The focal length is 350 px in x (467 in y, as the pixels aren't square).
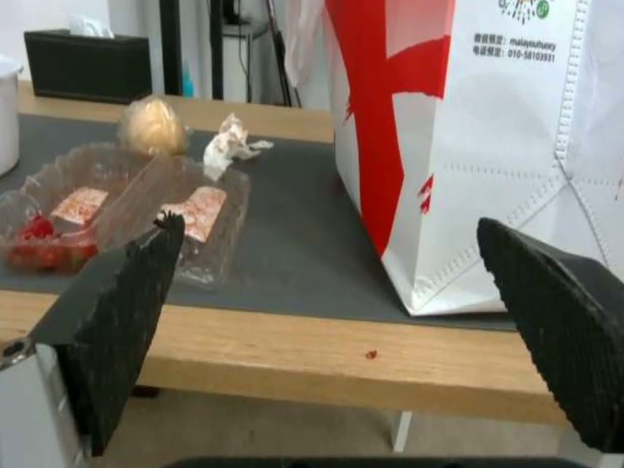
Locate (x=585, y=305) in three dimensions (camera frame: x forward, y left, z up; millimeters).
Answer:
(81, -62, -12)

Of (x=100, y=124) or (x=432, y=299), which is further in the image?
(x=100, y=124)

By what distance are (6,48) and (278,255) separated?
0.902 metres

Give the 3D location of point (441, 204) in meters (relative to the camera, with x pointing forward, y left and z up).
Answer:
(0.268, -0.097, 0.017)

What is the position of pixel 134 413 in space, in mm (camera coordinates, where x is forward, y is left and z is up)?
(1065, 544, -412)

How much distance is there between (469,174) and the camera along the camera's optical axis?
0.859 feet

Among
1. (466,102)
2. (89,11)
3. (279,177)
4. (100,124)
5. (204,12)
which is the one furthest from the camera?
(204,12)

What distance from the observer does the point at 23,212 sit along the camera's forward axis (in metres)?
0.316

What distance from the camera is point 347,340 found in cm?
26.9

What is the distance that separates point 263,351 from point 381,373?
0.083 metres

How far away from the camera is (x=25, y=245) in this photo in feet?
0.919

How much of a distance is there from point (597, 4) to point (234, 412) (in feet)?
3.676

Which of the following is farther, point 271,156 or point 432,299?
point 271,156

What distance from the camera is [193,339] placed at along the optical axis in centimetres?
25.6

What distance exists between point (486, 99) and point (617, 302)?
195mm

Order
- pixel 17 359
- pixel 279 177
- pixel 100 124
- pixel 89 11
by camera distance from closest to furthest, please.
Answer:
pixel 17 359
pixel 279 177
pixel 100 124
pixel 89 11

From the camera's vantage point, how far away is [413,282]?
0.933 feet

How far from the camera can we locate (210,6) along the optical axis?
55.90 inches

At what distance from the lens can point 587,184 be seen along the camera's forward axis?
0.268 m

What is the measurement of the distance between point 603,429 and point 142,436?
1165 mm

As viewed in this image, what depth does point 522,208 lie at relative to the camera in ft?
0.882

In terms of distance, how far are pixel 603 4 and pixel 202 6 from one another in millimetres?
1526

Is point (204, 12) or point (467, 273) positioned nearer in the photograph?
point (467, 273)
